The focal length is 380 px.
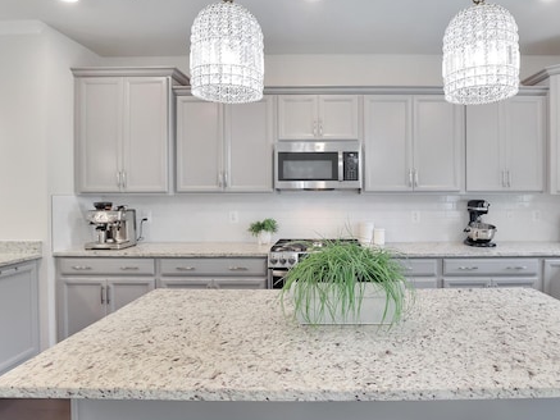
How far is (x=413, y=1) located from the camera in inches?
97.2

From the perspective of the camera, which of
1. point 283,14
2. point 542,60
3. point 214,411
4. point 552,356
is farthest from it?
point 542,60

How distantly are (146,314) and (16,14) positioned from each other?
9.00 ft

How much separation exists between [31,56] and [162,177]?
1281 millimetres

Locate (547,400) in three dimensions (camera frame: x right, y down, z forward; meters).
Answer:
(0.77, 0.55, 1.01)

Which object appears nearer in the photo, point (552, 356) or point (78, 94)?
point (552, 356)

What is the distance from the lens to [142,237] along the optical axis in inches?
148

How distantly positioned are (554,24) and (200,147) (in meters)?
3.02

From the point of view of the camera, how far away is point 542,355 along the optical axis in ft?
3.10

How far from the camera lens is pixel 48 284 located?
318cm

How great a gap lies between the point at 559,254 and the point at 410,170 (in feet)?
4.38

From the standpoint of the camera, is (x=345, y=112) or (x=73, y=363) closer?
(x=73, y=363)

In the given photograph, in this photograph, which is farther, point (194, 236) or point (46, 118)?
point (194, 236)

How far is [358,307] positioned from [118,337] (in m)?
0.75

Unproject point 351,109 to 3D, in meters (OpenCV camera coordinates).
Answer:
(0.63, -0.88, 3.21)

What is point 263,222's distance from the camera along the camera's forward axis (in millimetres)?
3539

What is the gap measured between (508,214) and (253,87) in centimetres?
302

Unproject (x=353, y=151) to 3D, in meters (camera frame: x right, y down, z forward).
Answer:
(0.64, -0.50, 3.17)

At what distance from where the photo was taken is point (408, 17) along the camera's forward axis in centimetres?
269

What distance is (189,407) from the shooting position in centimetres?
111

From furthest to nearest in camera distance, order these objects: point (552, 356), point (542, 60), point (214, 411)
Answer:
point (542, 60)
point (214, 411)
point (552, 356)

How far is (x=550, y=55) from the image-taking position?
128 inches

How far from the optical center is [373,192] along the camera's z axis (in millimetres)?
3253
